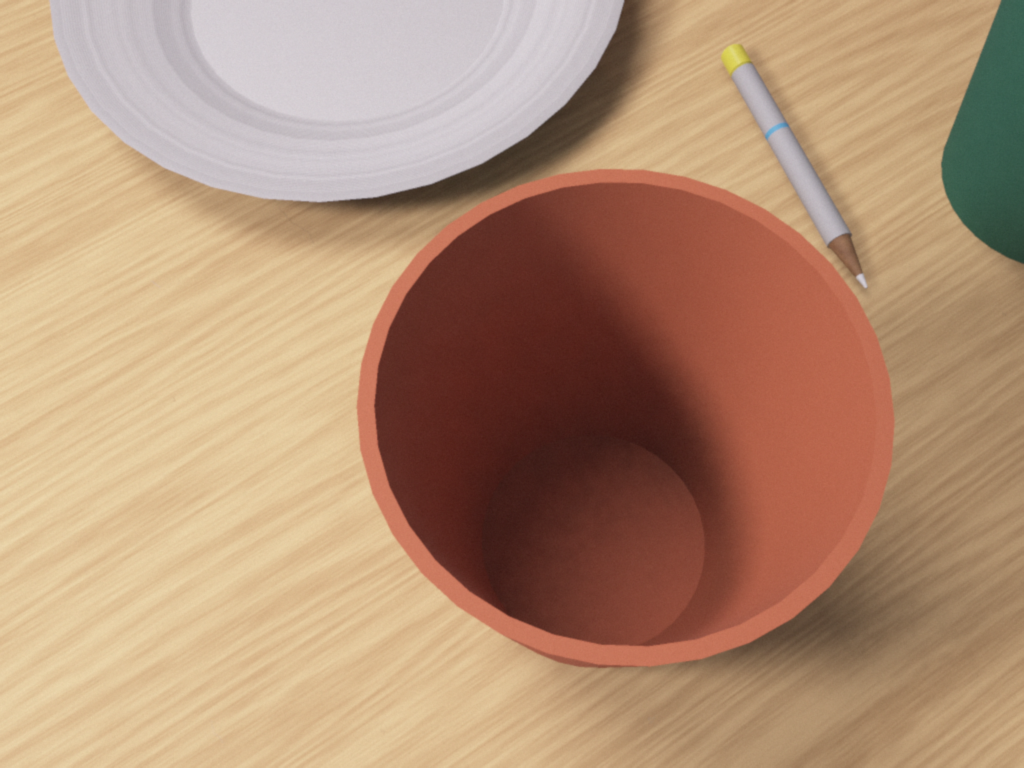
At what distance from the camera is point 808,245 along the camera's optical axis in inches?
7.35

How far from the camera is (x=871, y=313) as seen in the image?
29.6 centimetres

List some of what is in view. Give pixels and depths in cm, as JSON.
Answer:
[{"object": "pen", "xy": [792, 158], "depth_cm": 30.9}]

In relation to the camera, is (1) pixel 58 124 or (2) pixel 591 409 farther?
(1) pixel 58 124

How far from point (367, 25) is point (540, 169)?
7.8cm

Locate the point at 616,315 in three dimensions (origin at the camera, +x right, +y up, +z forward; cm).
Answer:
(2.3, 1.5, 23.0)

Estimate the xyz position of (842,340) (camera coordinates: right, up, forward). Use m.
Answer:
(0.059, 0.008, 0.185)

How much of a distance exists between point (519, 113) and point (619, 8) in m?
0.049

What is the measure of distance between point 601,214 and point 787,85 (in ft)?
0.520

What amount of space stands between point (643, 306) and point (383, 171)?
0.356 feet

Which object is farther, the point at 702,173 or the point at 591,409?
the point at 702,173

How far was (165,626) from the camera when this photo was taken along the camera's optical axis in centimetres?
26.5

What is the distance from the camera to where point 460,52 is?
0.331 metres

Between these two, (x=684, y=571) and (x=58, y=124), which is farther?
(x=58, y=124)

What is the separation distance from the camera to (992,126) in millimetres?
272

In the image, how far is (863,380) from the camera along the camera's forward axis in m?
0.179

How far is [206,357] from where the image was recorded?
11.62 inches

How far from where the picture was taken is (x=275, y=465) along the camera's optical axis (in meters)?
0.282
